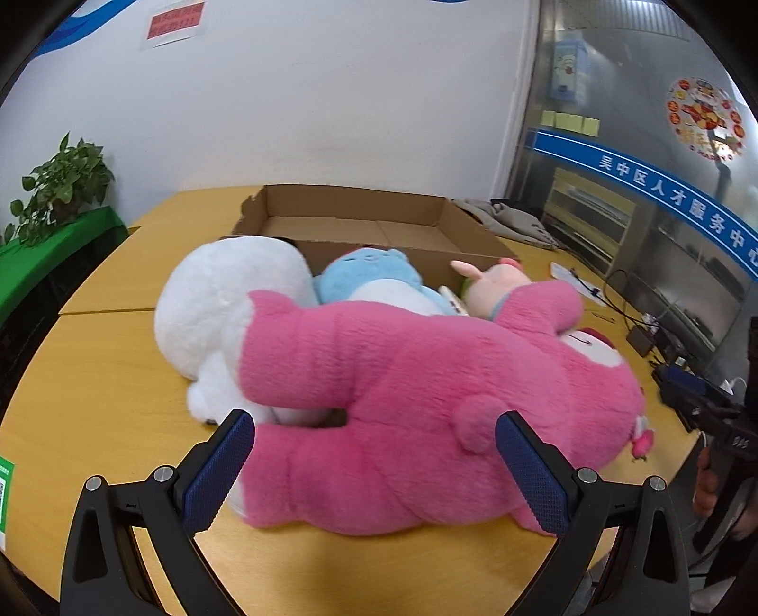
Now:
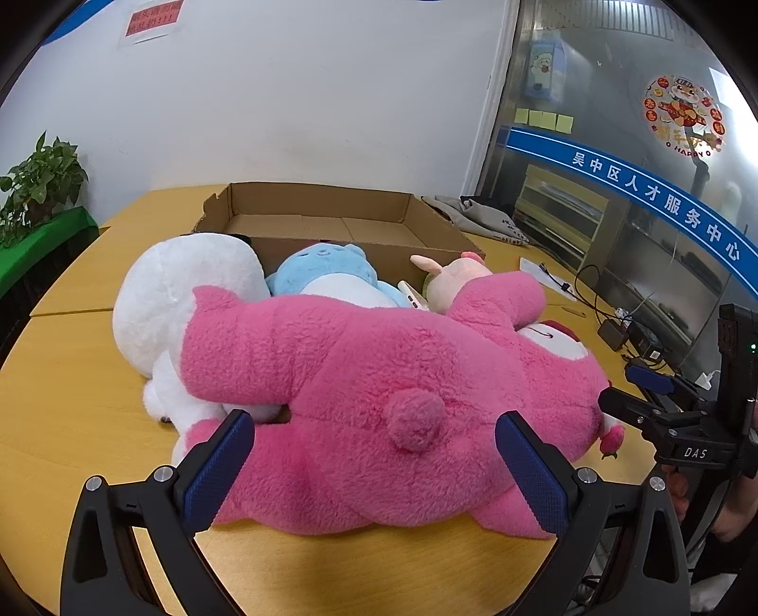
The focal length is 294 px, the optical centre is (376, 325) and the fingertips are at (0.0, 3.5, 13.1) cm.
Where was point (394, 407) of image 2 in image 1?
[464, 413]
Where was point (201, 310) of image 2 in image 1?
[259, 316]
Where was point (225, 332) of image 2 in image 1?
[287, 338]
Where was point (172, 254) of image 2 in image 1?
[221, 258]
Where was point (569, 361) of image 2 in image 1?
[607, 368]
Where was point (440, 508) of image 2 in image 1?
[493, 507]
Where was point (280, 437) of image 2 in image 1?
[339, 441]
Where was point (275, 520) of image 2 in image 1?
[330, 522]
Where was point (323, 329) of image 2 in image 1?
[387, 336]
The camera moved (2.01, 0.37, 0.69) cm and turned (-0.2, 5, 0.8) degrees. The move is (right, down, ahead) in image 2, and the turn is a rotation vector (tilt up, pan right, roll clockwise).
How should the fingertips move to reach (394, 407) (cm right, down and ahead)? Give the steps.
Same point in image 1: (464, 413)
Lens distortion: too large to triangulate
Estimated depth ≈ 12.2 cm
Right of the camera = (x − centre x) × depth ÷ focal length = (394 − 376) × 12.2 ÷ 294 = 0.7 cm
Down from the camera = (y − centre y) × depth ÷ focal length = (407 − 325) × 12.2 ÷ 294 = 3.4 cm
Offset = (right, down, depth) − fingertips = (0.7, 3.4, 12.2) − (0.0, 3.5, 13.1) = (0.7, -0.1, -0.9) cm
Between the fingers? yes
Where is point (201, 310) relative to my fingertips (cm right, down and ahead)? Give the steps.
Same point in image 1: (259, 316)
Lens distortion: too large to triangulate
Estimated depth ≈ 15.3 cm
Right of the camera ≈ -10.5 cm
Down from the camera ≈ -0.9 cm
Offset = (right, down, depth) − fingertips = (-10.5, -0.9, 15.3) − (0.0, 3.5, 13.1) = (-10.5, -4.4, 2.2) cm
Between the fingers? no
